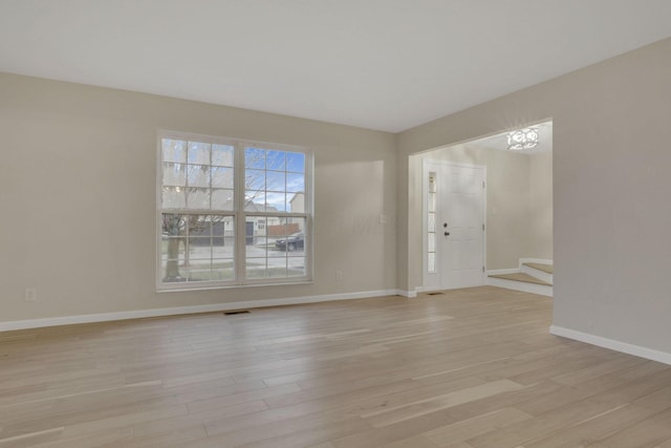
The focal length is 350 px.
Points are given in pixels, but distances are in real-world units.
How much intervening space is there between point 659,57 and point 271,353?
12.9 ft

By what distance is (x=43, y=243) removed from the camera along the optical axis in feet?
11.9

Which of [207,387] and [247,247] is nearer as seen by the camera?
[207,387]

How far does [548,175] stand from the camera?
676 centimetres

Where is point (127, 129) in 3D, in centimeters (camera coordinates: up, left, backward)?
(106, 235, -399)

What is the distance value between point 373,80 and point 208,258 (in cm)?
291

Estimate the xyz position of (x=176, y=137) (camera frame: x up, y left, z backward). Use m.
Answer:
(1.05, 1.94, -4.34)

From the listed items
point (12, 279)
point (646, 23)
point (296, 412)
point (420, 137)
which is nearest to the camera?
point (296, 412)

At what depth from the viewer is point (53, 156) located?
369 centimetres

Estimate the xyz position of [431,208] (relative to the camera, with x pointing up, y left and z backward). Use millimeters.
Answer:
(269, -1643, -6070)

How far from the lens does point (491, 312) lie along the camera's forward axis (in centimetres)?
447

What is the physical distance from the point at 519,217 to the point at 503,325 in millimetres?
3814

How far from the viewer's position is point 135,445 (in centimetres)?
169

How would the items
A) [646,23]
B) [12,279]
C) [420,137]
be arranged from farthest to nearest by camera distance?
[420,137] > [12,279] > [646,23]

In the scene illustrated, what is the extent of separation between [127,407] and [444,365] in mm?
2138

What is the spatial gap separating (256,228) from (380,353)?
253 centimetres

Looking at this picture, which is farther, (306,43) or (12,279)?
(12,279)

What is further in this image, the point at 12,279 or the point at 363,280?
the point at 363,280

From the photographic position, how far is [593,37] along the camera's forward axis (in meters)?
2.78

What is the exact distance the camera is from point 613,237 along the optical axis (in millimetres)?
3078

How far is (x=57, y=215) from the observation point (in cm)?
369

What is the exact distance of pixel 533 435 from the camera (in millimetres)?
1776

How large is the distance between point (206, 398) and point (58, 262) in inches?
106
